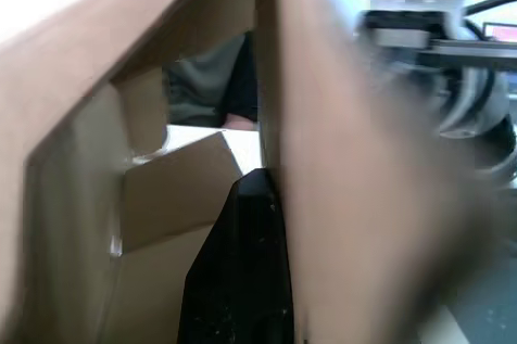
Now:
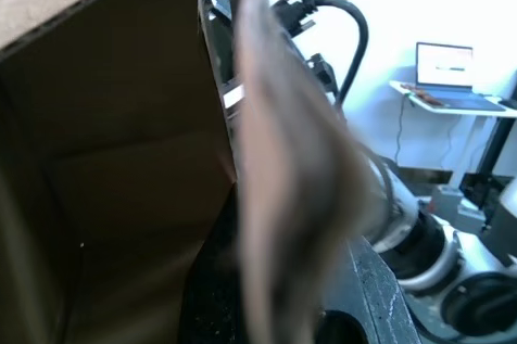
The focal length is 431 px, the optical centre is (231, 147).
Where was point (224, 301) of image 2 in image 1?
on the gripper
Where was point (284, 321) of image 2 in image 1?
moved
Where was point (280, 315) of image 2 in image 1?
moved
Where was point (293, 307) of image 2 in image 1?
moved
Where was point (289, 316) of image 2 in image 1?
moved
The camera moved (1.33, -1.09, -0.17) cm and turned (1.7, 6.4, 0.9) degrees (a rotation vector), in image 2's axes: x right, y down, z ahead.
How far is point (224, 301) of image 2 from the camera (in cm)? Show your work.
Match in image 1: it moves with the camera, so can't triangulate
Estimated depth: about 6.7 cm
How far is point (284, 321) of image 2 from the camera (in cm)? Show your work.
Match in image 1: it moved, so can't triangulate
Estimated depth: about 6.3 cm
